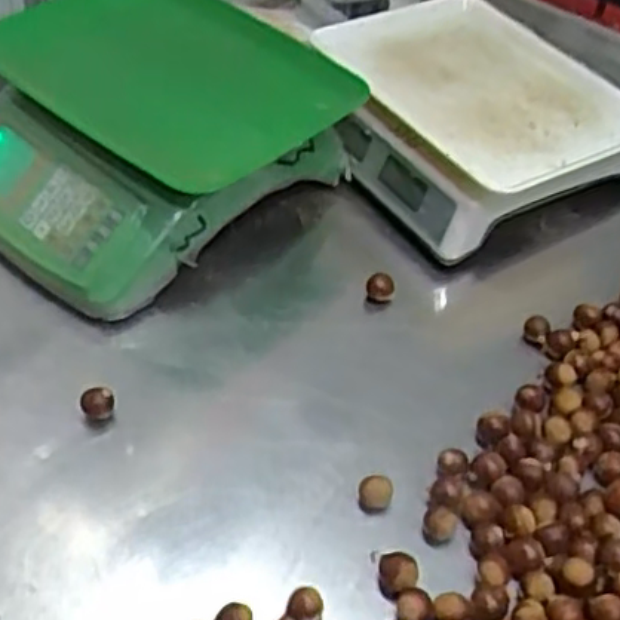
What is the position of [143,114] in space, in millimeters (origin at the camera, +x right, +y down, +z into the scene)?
(-139, -162, 754)

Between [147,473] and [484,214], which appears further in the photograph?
[484,214]

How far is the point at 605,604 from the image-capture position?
1.781ft

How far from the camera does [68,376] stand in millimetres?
667

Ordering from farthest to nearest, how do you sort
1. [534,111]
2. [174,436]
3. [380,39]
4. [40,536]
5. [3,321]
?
[380,39] > [534,111] > [3,321] > [174,436] > [40,536]

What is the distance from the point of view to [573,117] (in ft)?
2.723

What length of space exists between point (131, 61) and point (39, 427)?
312 millimetres

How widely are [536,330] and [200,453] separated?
289mm

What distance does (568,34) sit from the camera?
1086 mm

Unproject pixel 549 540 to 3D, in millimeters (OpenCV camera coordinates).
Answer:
(155, 150, 588)

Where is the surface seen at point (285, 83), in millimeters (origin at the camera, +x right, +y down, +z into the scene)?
(-21, -193, 775)

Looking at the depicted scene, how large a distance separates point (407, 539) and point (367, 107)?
1.293 ft

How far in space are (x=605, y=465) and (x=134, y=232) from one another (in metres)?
0.391

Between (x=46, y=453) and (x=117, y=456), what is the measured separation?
0.161ft

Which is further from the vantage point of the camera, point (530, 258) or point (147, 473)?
point (530, 258)

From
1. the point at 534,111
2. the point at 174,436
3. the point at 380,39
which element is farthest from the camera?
the point at 380,39

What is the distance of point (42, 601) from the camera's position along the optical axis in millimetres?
547

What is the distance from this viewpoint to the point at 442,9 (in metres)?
0.938

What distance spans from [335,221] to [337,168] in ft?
0.164

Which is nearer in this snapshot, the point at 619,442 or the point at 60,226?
the point at 619,442

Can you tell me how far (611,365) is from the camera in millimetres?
700

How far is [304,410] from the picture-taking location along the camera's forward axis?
2.200 feet

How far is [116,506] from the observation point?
595 mm
